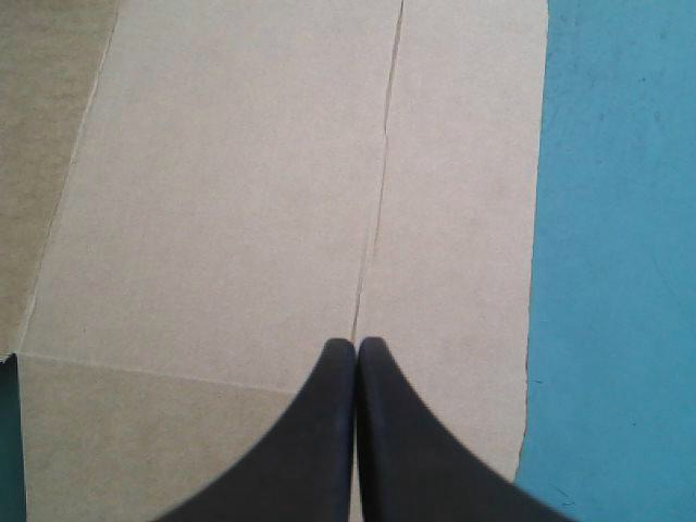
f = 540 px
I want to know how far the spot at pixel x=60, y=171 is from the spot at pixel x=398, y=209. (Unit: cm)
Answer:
20.9
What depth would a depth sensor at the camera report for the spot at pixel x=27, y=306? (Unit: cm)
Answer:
30.8
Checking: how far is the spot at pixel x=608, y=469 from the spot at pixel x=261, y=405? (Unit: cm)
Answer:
19.8
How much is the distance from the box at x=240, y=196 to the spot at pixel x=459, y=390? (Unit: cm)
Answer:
17.5
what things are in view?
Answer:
Creased brown cardboard, a blue surface and the dark gripper jaws.
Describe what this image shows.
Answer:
A dark two-jawed gripper points in from the bottom edge over a creased piece of brown cardboard lying on a blue surface.
